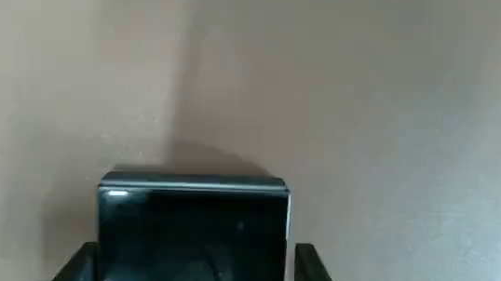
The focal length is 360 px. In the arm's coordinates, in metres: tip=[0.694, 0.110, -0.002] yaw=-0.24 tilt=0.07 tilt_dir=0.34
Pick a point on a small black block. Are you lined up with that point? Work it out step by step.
Small black block: pixel (191, 265)
Spot straight below the gripper: (202, 251)
Error right in the image ~ -0.004 m
Error up in the image ~ 0.003 m
Image right, in the arm's axes = (cos(yaw), sin(yaw)) = (cos(-0.24), sin(-0.24)) = (0.971, -0.238)
Image up, in the arm's axes = (-sin(yaw), cos(yaw)) = (0.238, 0.971)
Move = error right * image right + error up * image up = -0.004 * (0.971, -0.238) + 0.003 * (0.238, 0.971) = (-0.003, 0.004) m
Target = tip + move = (0.694, 0.110) + (-0.003, 0.004) = (0.691, 0.114) m
Distance to move = sqrt((-0.003)**2 + 0.004**2) = 0.005 m
Lined up (within 0.02 m)? 0.005 < 0.02, so yes
